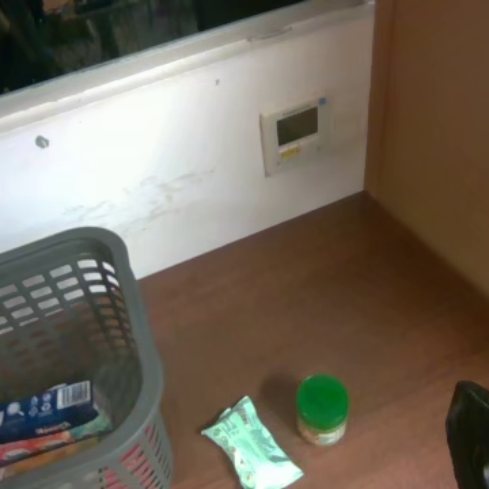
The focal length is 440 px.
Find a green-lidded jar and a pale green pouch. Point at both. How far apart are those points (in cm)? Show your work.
Green-lidded jar: at (322, 394), depth ≈ 55.9 cm
Pale green pouch: at (251, 461), depth ≈ 57.0 cm
Gap in the image plane ≈ 12.7 cm
Depth gap = 57.0 - 55.9 = 1.1 cm
Distance = sqrt(gap in the image plane^2 + depth gap^2) = sqrt(12.7^2 + 1.1^2) = 12.7 cm
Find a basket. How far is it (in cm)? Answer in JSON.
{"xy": [29, 325], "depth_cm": 61.5}
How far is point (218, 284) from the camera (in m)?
0.824
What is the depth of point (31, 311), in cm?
60.7
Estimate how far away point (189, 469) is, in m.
0.598
